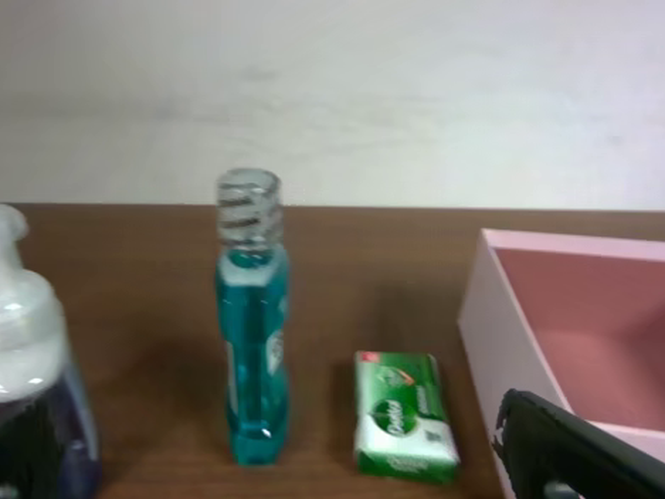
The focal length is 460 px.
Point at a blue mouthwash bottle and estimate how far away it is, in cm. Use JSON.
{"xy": [253, 264], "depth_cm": 22.1}
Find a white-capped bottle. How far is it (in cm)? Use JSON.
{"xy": [17, 355], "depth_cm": 20.8}
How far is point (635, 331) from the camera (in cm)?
38.0
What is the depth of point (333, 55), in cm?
53.8
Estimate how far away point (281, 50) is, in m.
0.54
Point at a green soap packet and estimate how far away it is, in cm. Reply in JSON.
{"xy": [404, 447], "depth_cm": 26.7}
